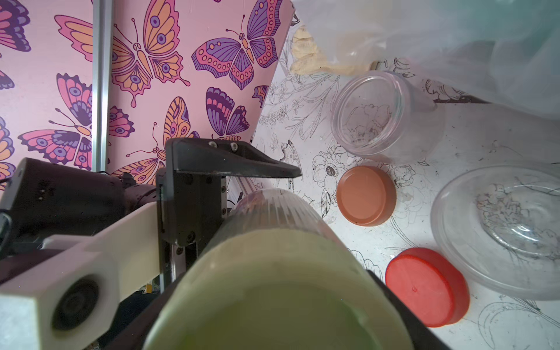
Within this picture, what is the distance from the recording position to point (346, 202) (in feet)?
1.00

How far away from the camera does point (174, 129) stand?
59.8 centimetres

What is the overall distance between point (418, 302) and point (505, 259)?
85mm

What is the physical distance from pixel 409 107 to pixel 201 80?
0.54m

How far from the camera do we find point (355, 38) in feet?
0.26

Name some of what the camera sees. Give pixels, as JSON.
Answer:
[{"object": "green lid", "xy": [273, 288]}]

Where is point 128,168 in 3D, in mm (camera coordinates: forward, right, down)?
(600, -446, -10)

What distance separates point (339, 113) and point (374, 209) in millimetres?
133

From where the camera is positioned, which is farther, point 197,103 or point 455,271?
point 197,103

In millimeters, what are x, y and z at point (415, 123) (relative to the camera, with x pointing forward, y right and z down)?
(189, 135, -43)

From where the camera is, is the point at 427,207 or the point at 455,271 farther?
the point at 427,207

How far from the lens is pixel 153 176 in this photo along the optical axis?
64.5 centimetres

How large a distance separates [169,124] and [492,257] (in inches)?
27.09

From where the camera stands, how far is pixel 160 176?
147 mm

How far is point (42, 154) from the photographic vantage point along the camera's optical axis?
1.629ft

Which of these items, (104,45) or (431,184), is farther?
(104,45)

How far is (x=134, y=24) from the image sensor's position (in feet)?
1.47

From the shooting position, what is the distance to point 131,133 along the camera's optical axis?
55.5 cm
